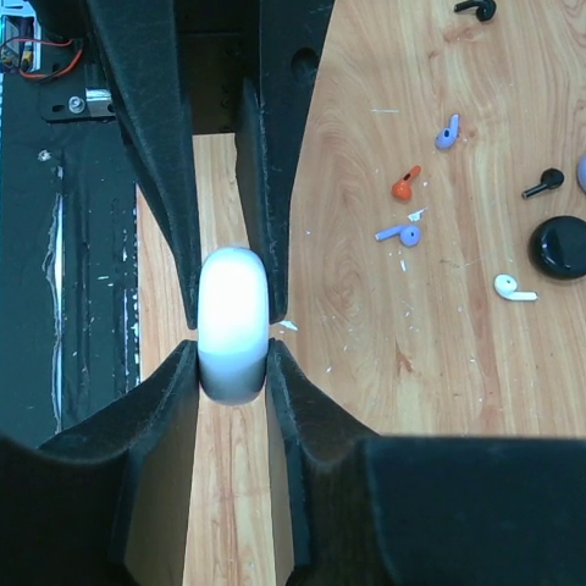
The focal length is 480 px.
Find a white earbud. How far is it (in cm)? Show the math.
Pixel: (506, 286)
Edge pixels: (495, 278), (528, 301)
Span in pixels = √((528 − 495)² + (301 − 278)²) = 40 px
Real span ≈ 3.0 cm
Distance from the camera = focal length × real span ÷ span in pixels = 480 × 3.0 ÷ 40 = 36.0 cm
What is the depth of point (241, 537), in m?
0.35
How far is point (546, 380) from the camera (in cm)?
35.2
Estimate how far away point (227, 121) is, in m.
0.18
